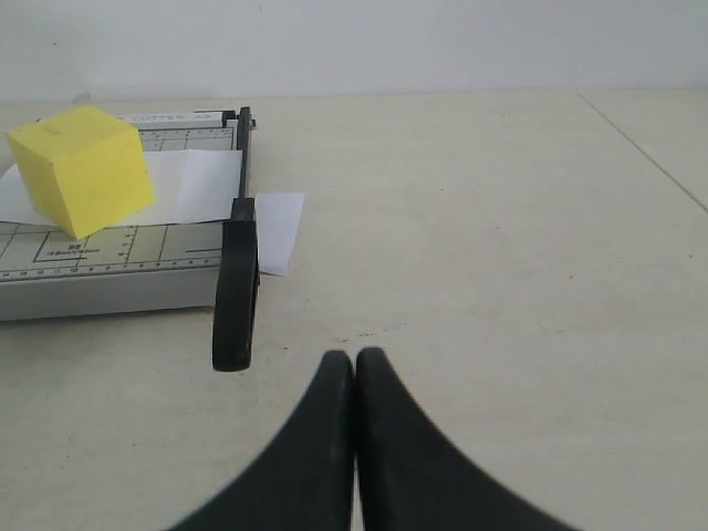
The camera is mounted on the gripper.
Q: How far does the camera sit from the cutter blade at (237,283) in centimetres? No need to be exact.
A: Roughly 29 cm.
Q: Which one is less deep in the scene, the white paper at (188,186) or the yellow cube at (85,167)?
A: The yellow cube.
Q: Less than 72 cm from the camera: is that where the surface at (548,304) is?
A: Yes.
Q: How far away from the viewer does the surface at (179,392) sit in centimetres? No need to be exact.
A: Roughly 32 cm.
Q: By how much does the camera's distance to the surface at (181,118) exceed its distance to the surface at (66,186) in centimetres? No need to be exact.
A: Roughly 15 cm.
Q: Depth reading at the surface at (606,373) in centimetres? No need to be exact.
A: Roughly 33 cm.
